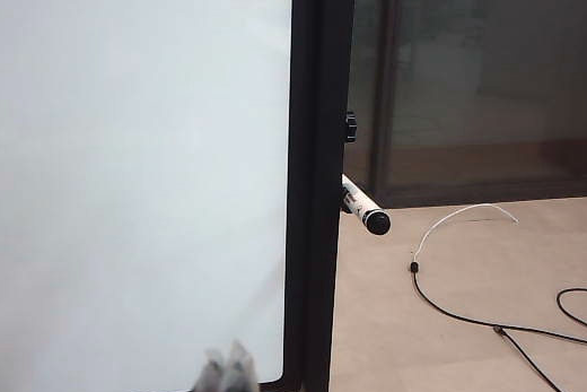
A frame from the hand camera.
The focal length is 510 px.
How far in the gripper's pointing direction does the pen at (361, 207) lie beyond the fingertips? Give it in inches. 8.4 in
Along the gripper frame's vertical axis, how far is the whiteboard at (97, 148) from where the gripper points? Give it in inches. 3.2 in down
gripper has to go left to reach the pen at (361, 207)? no
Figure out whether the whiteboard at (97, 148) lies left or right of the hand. left
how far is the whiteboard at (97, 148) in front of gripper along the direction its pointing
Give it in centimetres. 22.9 cm
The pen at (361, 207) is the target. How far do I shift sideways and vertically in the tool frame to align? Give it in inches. 2.5 in right and 4.5 in down
